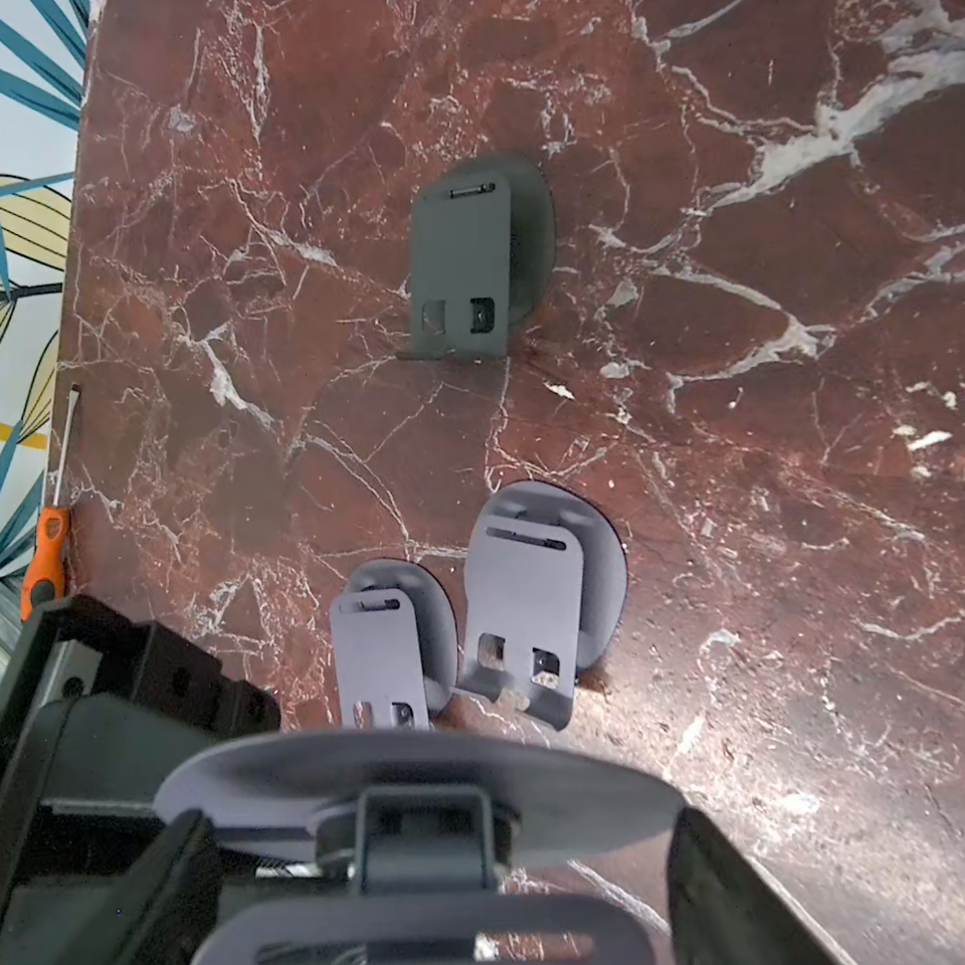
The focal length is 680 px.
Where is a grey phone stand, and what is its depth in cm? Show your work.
Location: (485, 208)
Opposite edges: (411, 253), (553, 257)
Span in pixels = sqrt((553 - 411)^2 + (257 - 253)^2) = 142 px
Physical span ≈ 7.1 cm
Distance from the camera = focal length * physical span / span in pixels = 680 * 7.1 / 142 = 34.0 cm
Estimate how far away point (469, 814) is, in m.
0.091
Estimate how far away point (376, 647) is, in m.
0.365
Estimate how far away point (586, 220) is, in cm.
31.2
